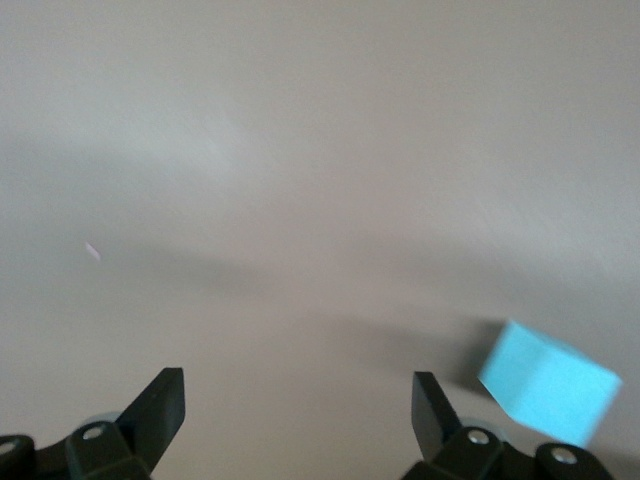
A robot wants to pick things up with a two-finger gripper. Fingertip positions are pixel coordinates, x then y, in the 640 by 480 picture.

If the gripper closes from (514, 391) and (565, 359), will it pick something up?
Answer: No

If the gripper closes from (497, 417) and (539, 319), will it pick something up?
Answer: Yes

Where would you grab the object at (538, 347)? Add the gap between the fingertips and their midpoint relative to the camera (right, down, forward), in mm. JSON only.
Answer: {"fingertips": [[489, 399], [597, 360]], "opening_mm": 90, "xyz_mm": [176, 109, 308]}

